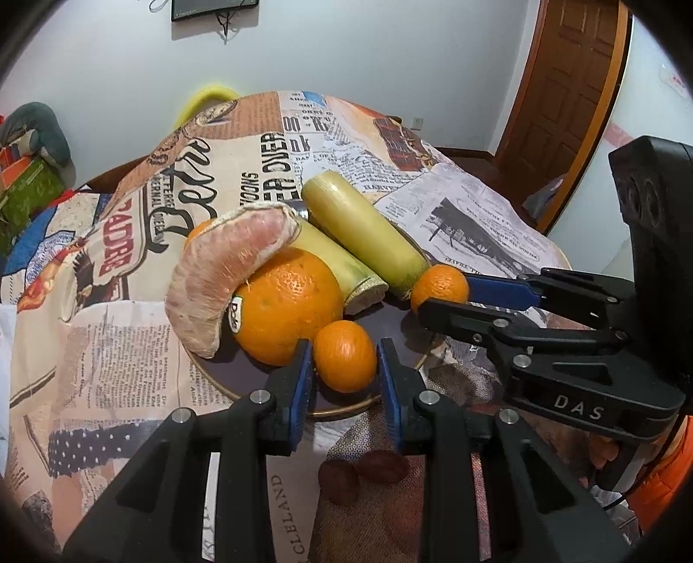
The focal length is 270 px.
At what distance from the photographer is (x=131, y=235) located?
212 mm

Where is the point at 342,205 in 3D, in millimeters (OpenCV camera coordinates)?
(-4, -52, 184)

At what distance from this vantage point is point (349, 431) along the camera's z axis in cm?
13.3

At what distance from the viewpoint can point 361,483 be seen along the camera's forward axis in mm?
108

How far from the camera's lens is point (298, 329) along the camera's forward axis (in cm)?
12.5

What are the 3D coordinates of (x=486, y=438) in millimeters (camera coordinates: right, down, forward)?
(41, 47, 60)

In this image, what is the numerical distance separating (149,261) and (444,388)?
0.250 metres

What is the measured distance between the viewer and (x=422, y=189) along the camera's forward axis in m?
0.310

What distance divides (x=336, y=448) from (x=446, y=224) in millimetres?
234

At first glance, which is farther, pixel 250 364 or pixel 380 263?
pixel 380 263

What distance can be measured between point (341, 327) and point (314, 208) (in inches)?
4.13

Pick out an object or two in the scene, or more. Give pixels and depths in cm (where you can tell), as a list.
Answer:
- dark round plate [243, 375]: 14.2 cm
- pomelo segment [221, 277]: 12.2 cm
- wooden door [559, 87]
- small mandarin [344, 360]: 10.7 cm

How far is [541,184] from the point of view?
60.23 inches

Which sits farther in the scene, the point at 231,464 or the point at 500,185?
the point at 500,185

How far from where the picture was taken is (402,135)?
49.2cm

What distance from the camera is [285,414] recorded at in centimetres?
7.3

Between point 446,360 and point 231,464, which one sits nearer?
point 231,464

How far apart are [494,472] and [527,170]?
7.426 feet
